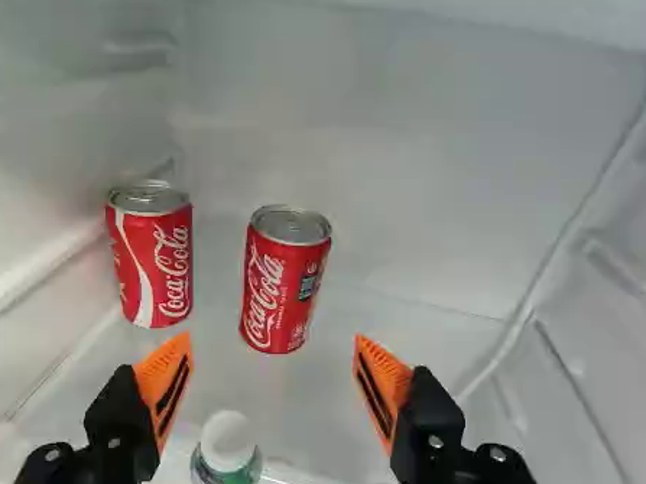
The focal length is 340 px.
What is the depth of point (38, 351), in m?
0.220
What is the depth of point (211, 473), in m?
0.249
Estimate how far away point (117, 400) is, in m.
0.120
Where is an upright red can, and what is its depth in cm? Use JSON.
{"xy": [285, 278], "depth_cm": 23.3}
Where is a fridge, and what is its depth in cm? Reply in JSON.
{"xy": [419, 143], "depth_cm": 28.4}
